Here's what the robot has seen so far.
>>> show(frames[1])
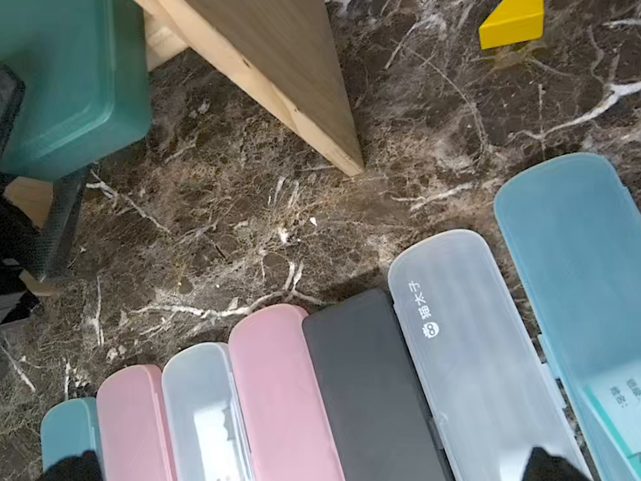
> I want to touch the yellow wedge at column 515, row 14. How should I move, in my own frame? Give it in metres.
0.144 m right, then 0.072 m up, then 0.274 m forward
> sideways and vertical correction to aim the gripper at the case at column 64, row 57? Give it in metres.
0.093 m left, then 0.066 m up
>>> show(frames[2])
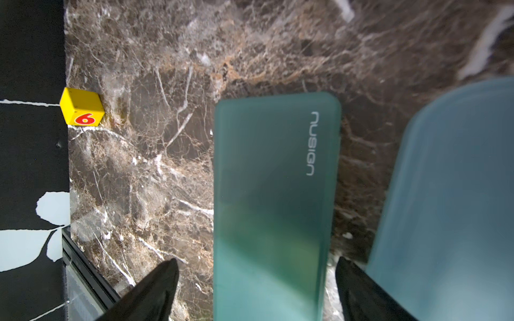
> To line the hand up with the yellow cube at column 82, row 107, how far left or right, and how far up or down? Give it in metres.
0.195 m left, then 0.052 m up
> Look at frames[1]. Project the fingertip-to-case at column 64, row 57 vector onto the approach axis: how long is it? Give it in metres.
about 0.112 m
